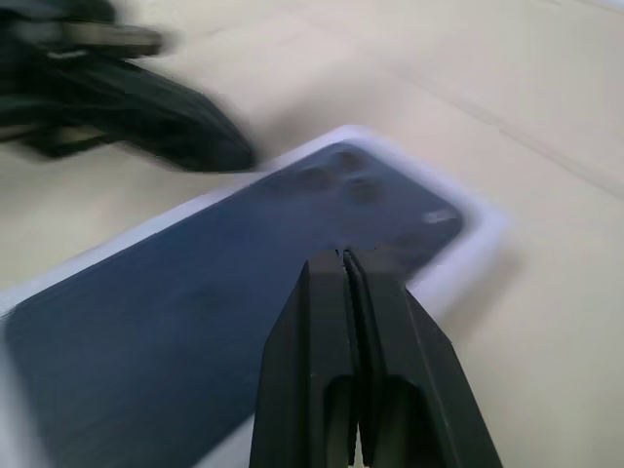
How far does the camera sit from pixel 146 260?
0.411ft

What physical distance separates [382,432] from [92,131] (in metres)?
0.145

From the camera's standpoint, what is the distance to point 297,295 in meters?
0.073

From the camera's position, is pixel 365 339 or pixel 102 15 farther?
pixel 102 15

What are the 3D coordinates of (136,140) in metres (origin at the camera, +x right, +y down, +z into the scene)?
(-0.064, -0.035, 0.143)

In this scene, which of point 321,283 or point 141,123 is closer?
point 321,283

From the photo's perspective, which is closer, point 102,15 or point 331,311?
point 331,311

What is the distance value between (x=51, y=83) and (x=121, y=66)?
23 millimetres

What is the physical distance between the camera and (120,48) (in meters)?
0.144

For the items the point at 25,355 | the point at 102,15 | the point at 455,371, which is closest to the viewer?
the point at 455,371

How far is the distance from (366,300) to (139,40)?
148 mm

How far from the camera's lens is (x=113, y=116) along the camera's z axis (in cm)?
13.8

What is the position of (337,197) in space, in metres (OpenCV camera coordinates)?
(0.012, -0.015, 0.157)

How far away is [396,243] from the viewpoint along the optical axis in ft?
0.463

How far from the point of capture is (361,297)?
71 millimetres

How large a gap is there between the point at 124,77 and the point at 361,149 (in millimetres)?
100

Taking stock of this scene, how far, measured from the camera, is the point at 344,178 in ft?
0.539

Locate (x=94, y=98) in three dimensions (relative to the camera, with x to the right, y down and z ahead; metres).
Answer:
(-0.075, -0.047, 0.134)

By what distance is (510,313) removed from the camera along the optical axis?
5.94 inches

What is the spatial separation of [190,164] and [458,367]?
121 mm

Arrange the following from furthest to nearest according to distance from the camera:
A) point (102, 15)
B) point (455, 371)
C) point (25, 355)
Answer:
point (102, 15), point (25, 355), point (455, 371)

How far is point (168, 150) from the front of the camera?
0.146 meters

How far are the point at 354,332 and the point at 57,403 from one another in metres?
0.075
